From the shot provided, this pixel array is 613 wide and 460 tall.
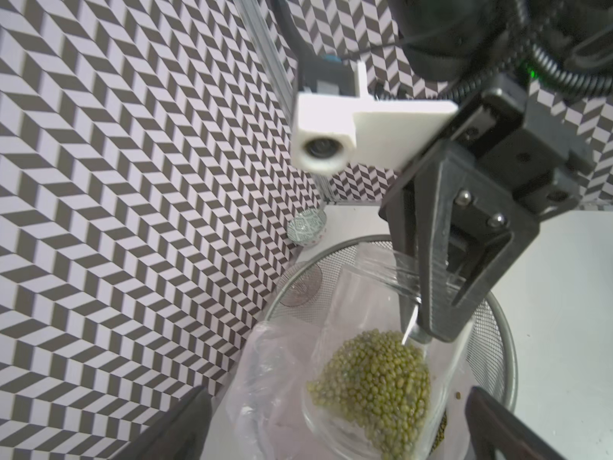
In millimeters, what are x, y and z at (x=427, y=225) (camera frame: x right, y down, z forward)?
(58, -2, 119)

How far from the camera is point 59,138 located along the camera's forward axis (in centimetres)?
32.7

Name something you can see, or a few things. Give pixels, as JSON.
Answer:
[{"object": "tilted jar", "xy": [371, 303]}]

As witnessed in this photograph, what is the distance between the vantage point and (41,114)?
0.316 metres

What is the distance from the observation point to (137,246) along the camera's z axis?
1.298 feet

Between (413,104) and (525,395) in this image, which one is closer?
(413,104)

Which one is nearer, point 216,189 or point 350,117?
point 350,117

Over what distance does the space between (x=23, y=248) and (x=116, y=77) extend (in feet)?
0.740

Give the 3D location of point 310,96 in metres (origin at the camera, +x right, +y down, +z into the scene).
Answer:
(0.003, -0.055, 0.118)

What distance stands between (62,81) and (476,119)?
43.2cm

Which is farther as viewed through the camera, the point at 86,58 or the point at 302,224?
the point at 302,224

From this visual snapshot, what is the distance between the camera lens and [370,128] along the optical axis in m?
0.125

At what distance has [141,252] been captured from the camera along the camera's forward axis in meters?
0.401

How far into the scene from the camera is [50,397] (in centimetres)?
33.0

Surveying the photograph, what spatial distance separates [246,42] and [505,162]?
55.3cm

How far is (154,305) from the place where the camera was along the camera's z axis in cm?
41.8

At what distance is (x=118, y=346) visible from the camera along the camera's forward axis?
15.10 inches

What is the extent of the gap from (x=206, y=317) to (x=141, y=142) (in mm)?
294
